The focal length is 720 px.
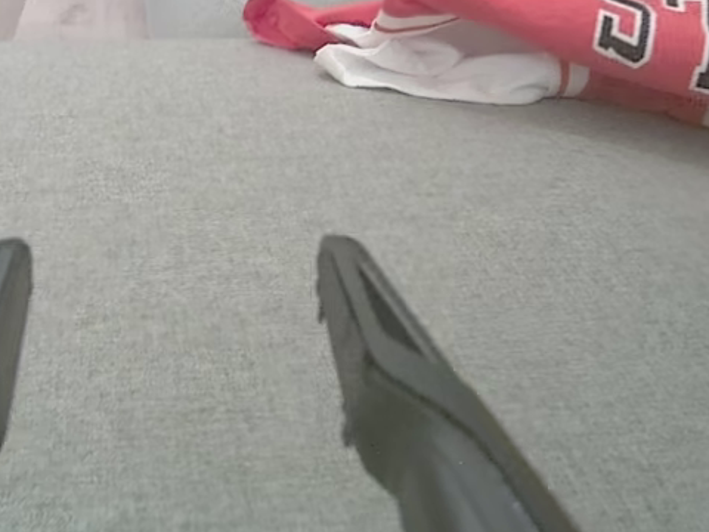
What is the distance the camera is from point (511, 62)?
1.161ft

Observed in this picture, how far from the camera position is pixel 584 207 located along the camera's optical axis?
0.292m

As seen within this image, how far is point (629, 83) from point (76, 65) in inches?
10.36

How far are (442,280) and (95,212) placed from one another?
118 mm

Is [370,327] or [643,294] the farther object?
[643,294]

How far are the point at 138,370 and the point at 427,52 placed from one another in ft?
0.747

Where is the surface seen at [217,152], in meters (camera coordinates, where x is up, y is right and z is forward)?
(0.045, -0.054, 0.285)

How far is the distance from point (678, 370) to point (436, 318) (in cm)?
6.7

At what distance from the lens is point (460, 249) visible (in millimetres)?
259

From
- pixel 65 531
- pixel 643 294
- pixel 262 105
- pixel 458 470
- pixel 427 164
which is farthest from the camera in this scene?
pixel 262 105

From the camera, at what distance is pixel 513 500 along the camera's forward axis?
0.239ft

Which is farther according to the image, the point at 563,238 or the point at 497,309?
the point at 563,238

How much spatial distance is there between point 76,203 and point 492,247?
144mm

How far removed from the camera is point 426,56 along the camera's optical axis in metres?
0.356

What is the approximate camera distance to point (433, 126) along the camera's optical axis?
33.1cm

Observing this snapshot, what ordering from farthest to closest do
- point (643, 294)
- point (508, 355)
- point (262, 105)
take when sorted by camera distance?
point (262, 105) → point (643, 294) → point (508, 355)

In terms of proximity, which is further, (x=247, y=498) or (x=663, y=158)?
(x=663, y=158)

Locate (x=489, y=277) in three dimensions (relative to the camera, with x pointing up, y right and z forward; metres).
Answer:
(-0.003, 0.042, 0.251)

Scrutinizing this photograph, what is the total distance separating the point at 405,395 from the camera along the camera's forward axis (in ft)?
0.274

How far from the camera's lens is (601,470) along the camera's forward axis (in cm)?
20.3

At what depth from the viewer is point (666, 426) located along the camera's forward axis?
0.218m

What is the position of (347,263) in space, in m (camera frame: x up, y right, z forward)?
(0.000, -0.001, 0.103)

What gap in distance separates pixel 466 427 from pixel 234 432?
0.117m
